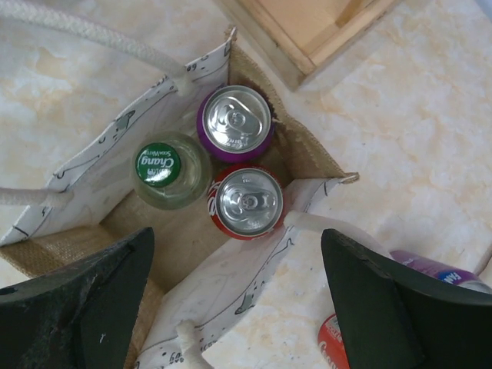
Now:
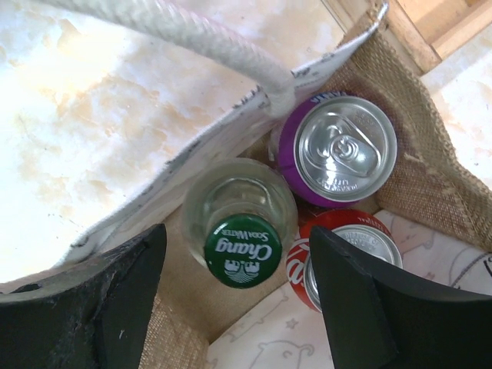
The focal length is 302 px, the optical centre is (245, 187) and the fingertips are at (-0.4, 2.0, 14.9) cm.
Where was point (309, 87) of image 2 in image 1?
[207, 79]
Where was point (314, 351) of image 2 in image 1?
[235, 275]
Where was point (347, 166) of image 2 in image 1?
[239, 130]
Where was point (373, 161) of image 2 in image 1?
[256, 126]
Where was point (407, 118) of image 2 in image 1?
[268, 95]
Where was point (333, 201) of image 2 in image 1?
[231, 153]
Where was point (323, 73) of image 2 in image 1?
[211, 69]
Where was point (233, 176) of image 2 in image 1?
[162, 139]
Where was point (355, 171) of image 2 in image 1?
[245, 133]
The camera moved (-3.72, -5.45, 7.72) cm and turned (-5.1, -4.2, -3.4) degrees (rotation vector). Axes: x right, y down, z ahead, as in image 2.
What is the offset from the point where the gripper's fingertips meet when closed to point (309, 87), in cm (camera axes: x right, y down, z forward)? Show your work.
Same point in image 1: (207, 79)
Lens distortion: small
Corrected for the turn = (207, 79) rotated by (5.1, 4.2, 3.4) degrees = (236, 47)
Shift in x = 236 - 309 = -73 px
Pixels from centre = 236 - 245 = -9 px
Depth = (focal length * move right - pixels from centre * move ahead) / shift = (302 * (-3.72) - (-9) * 7.72) / (-73) = (-1123.44 - (-69.48)) / (-73) = -1053.96 / (-73) = 14.4 cm
Right of the camera = (x - centre x) * depth / focal length = (309 - 245) * 14.4 / 302 = 3.1 cm
Down from the camera = (y - centre y) * depth / focal length = (87 - 187) * 14.4 / 302 = -4.8 cm
From the fingertips = (right, down, depth) - fingertips = (3.1, -4.8, 14.4) - (-0.4, 2.0, 14.9) = (3.5, -6.8, -0.5) cm
Between the fingers? no
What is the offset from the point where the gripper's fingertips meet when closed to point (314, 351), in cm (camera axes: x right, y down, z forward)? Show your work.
Same point in image 1: (235, 275)
Lens distortion: small
Corrected for the turn = (235, 275) rotated by (5.1, 4.2, 3.4) degrees = (253, 246)
Shift in y = 246 - 351 = -105 px
Pixels from centre = 246 - 187 = 59 px
Depth = (focal length * move down - pixels from centre * move ahead) / shift = (302 * (-5.45) - 59 * 7.72) / (-105) = (-1645.9 - 455.48) / (-105) = -2101.38 / (-105) = 20.0 cm
Right of the camera = (x - centre x) * depth / focal length = (314 - 245) * 20.0 / 302 = 4.6 cm
Down from the camera = (y - centre y) * depth / focal length = (351 - 187) * 20.0 / 302 = 10.9 cm
From the fingertips = (right, down, depth) - fingertips = (4.6, 10.9, 20.0) - (-0.4, 2.0, 14.9) = (5.0, 8.9, 5.1) cm
Between the fingers? no
